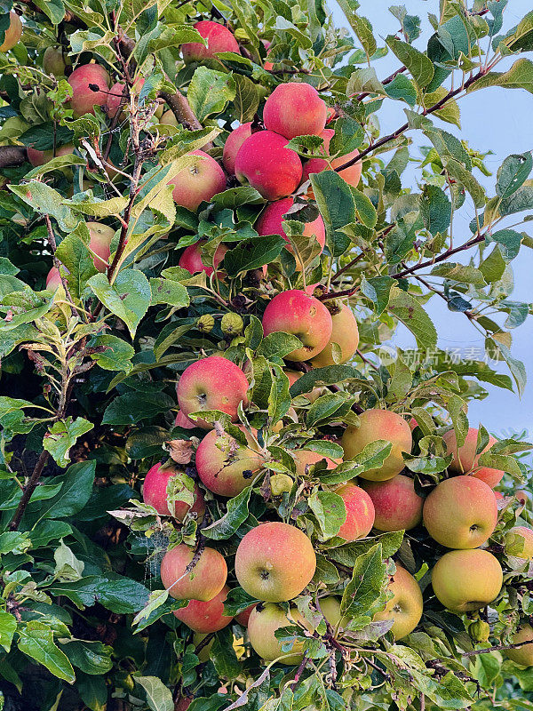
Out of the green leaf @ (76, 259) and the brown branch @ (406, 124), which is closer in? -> the green leaf
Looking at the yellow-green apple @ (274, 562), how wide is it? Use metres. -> about 0.075 m
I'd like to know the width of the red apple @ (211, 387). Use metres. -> about 0.070 m
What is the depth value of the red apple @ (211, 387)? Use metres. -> about 0.978 m
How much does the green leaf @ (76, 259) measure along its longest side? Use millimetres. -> about 67 mm
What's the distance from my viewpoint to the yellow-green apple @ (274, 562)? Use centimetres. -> about 87.8 cm
